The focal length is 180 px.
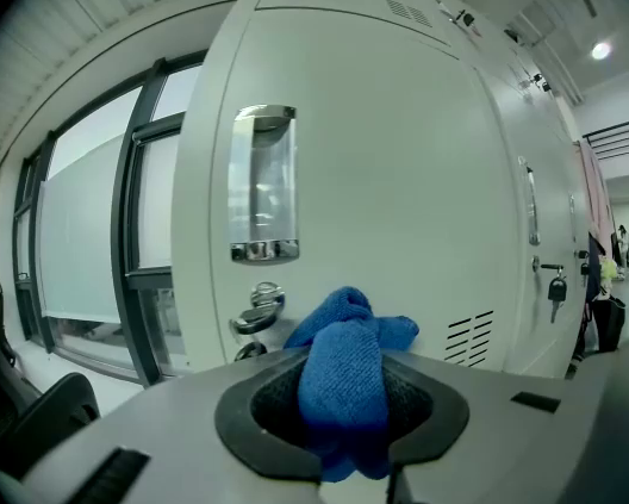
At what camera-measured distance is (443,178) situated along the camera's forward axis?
0.112 m

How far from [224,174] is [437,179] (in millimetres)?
147

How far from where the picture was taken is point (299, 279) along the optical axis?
0.345 ft

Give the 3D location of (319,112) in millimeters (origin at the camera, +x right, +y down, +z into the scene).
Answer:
(1, -96, 107)

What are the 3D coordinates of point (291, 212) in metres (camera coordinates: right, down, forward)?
(-0.014, -0.023, 0.105)

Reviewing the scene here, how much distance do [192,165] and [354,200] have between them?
10.6 cm

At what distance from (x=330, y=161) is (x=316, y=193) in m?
0.024

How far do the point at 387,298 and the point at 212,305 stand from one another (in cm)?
11.0

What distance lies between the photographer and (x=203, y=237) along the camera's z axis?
10.1 cm

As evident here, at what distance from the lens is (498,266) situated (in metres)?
0.116

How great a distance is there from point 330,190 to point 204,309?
106 millimetres

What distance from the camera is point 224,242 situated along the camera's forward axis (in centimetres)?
10.2

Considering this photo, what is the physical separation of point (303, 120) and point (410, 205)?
0.301 feet

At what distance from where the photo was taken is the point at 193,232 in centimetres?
10.1

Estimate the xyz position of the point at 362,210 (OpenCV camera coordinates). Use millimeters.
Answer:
(30, -26, 108)

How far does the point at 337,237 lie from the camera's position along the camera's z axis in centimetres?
10.6

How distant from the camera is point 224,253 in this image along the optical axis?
0.336ft

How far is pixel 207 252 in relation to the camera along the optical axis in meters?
0.101
